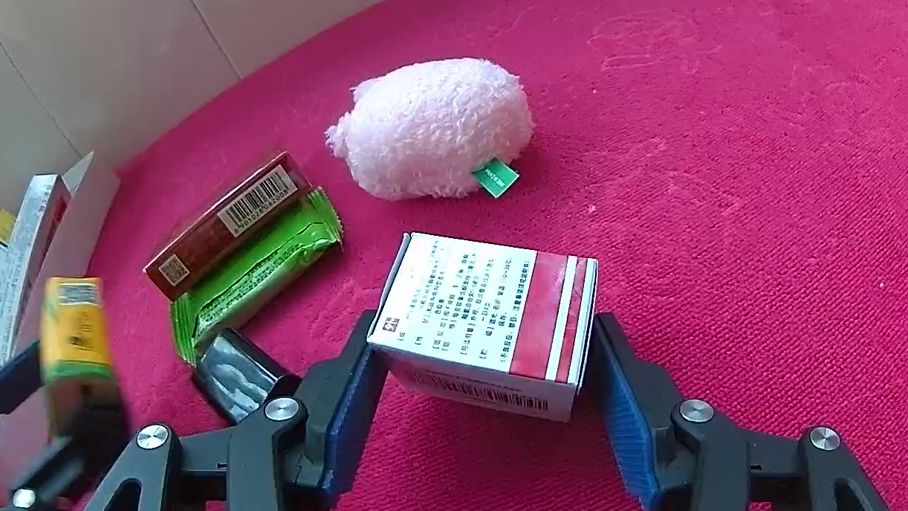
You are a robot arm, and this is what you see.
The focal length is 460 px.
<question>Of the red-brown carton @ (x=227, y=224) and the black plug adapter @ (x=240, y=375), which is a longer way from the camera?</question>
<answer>red-brown carton</answer>
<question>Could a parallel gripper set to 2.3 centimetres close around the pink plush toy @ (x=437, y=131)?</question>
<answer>No</answer>
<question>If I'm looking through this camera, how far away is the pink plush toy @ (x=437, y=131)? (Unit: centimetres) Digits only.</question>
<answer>15.6</answer>
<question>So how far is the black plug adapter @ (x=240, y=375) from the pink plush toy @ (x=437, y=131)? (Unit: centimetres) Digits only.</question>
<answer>10.7</answer>
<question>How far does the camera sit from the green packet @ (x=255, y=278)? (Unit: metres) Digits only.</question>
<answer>0.173</answer>
